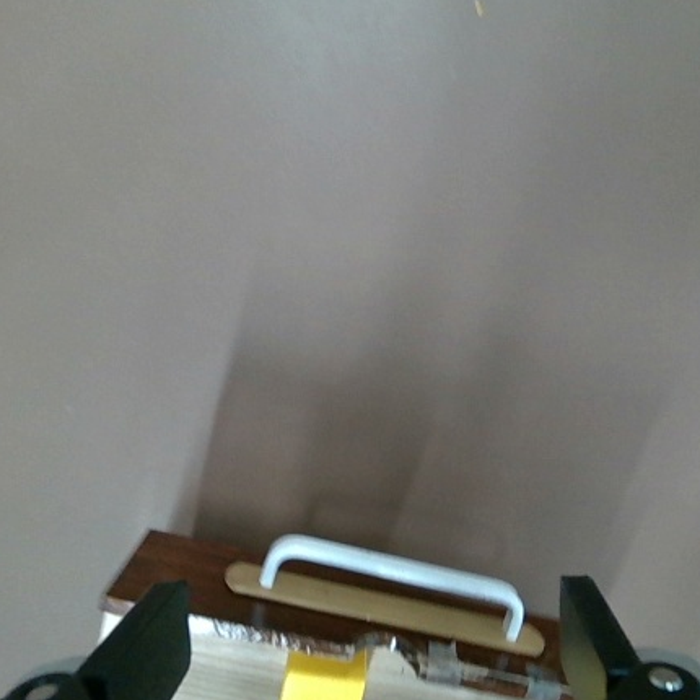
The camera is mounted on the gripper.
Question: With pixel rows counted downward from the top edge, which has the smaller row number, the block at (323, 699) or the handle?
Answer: the handle

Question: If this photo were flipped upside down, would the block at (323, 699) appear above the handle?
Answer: yes

